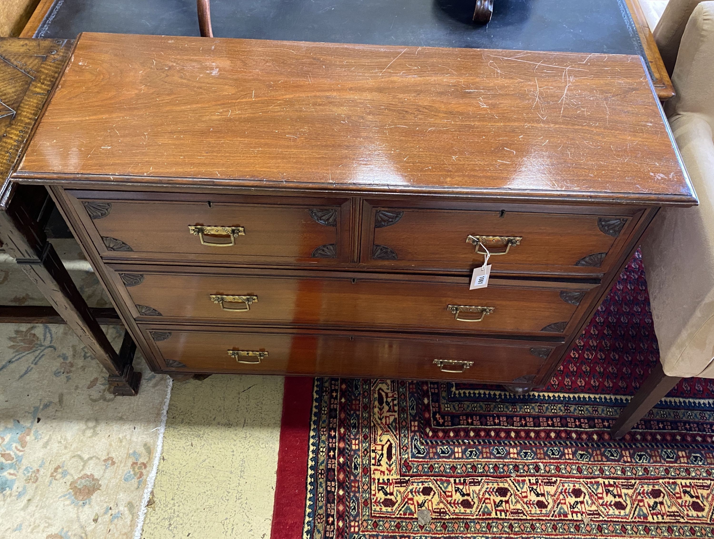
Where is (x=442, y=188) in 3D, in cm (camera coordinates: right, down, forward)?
(15, -14, 88)

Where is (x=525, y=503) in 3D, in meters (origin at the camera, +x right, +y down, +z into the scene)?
(0.45, 0.62, 1.38)

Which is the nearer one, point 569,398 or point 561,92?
point 561,92

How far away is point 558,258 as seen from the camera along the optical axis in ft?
3.40

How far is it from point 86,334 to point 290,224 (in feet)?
2.34

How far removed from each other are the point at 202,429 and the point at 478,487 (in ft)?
2.57

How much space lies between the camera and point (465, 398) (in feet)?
5.05

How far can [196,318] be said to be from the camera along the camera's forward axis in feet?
4.11

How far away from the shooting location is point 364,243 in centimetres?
102

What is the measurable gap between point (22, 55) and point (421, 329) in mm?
1087

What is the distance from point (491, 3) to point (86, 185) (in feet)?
3.44

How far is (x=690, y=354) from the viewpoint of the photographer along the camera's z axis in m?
1.16

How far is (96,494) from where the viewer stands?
4.48 feet

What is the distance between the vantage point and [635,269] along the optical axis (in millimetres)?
1784

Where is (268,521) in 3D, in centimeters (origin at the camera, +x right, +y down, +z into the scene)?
(-23, 65, 133)

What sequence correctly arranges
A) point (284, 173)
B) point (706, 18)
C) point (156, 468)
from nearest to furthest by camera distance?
point (284, 173), point (706, 18), point (156, 468)

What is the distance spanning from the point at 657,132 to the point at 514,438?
899mm

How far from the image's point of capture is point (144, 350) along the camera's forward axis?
1.38 m

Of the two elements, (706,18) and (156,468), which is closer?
(706,18)

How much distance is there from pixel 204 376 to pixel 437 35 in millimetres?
1160

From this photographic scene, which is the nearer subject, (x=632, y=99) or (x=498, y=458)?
(x=632, y=99)

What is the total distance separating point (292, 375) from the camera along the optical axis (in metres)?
1.47

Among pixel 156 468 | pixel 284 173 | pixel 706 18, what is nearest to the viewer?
pixel 284 173
